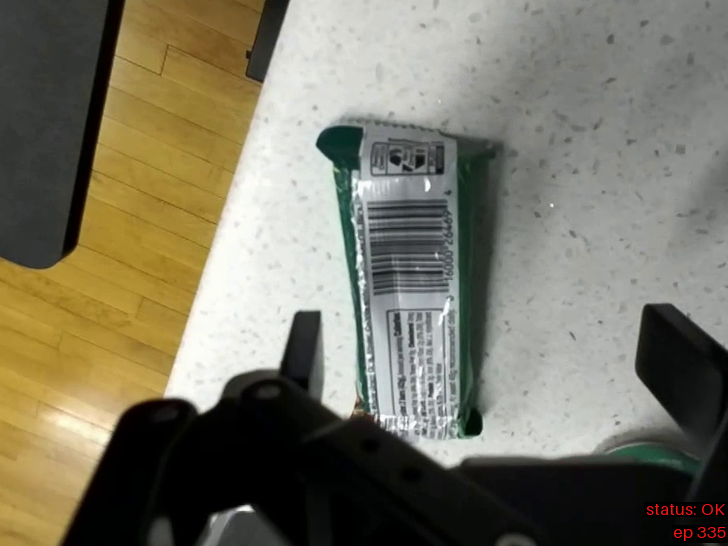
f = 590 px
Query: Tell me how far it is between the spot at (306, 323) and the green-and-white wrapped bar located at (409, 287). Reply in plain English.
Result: The distance is about 6.2 centimetres.
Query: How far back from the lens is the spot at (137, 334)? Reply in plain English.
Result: Roughly 127.5 centimetres from the viewpoint.
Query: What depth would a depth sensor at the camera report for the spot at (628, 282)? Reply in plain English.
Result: The spot at (628, 282) sits about 20.5 centimetres away.
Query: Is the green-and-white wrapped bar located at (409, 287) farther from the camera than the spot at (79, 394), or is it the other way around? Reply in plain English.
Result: Probably the spot at (79, 394).
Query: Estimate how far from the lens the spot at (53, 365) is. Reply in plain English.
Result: The spot at (53, 365) sits about 133.7 centimetres away.
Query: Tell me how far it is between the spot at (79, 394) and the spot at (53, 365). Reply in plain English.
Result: roughly 8.8 centimetres
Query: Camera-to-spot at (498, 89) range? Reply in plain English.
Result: I'd say 18.6 centimetres.
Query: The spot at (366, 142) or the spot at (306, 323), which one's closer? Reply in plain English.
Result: The spot at (306, 323), it seems.
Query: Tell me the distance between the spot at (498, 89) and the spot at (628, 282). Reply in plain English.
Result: Approximately 8.1 centimetres.
